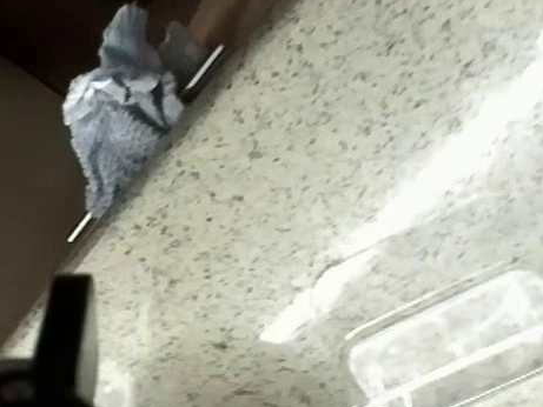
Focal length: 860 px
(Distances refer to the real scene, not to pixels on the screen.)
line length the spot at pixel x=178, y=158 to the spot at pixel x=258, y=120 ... 6 centimetres
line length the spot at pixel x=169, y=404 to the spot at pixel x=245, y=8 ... 32 centimetres
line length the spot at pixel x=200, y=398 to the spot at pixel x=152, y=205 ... 17 centimetres
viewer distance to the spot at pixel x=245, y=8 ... 69 centimetres
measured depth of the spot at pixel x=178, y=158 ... 55 centimetres
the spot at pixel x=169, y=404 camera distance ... 66 centimetres
